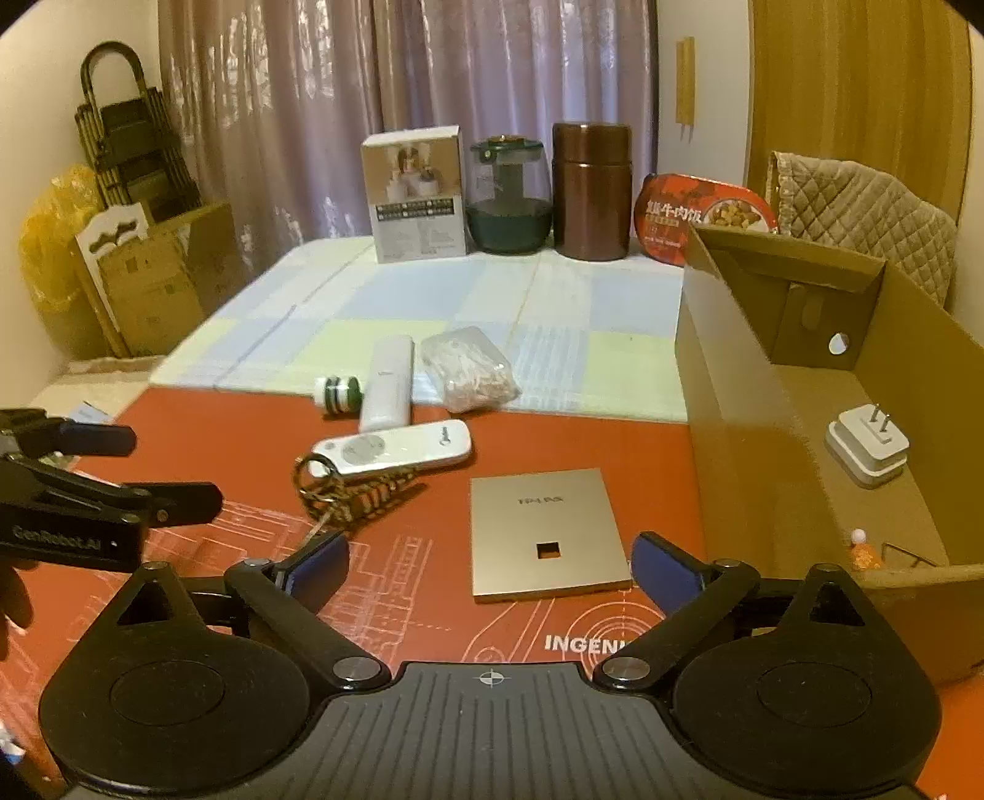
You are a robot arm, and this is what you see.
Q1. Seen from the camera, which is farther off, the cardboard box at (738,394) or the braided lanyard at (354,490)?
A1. braided lanyard

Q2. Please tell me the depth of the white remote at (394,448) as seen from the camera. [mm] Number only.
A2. 317

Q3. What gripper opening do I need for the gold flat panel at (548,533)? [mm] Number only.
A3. 85

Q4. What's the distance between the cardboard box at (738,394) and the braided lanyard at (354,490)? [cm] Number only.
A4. 23

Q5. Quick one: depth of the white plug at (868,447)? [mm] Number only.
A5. 254

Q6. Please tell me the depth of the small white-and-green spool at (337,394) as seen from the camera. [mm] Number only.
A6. 358

